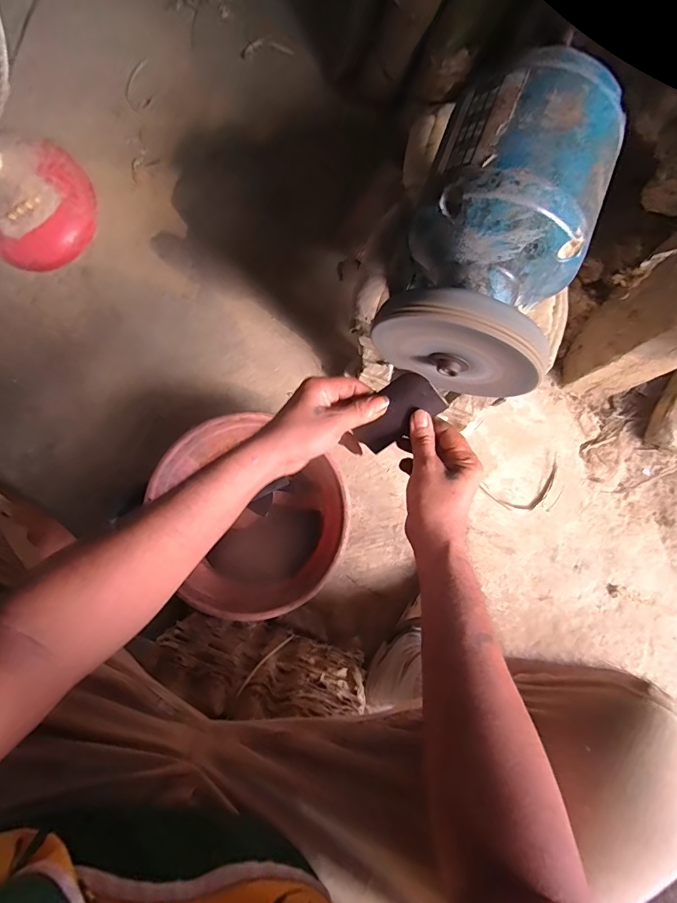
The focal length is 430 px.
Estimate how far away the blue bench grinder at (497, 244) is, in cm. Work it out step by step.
Opposite edges: (565, 46), (440, 391)
True size ~ 30.7 cm
Size in pixels = sqrt((565 - 440)**2 + (391 - 46)**2) = 367 px
Depth = focal length * true size / size in pixels = 430 * 30.7 / 367 = 36.0 cm
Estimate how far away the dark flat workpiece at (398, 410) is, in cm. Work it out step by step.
Opposite edges: (357, 442), (431, 384)
True size ~ 9.4 cm
Size in pixels = sqrt((431 - 357)**2 + (442 - 384)**2) = 94 px
Depth = focal length * true size / size in pixels = 430 * 9.4 / 94 = 43.0 cm
